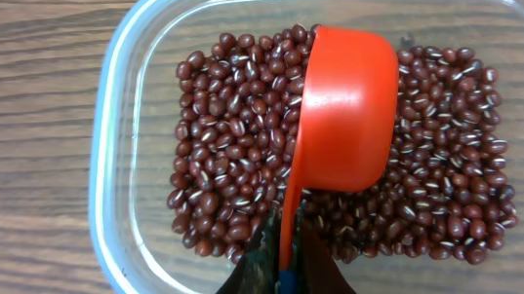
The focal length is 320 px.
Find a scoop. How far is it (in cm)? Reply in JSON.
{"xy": [351, 78], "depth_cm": 9.4}
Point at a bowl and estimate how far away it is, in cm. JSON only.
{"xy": [488, 3], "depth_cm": 17.6}
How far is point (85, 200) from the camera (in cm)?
16.8
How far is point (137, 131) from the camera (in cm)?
17.2
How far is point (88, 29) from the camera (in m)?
0.18
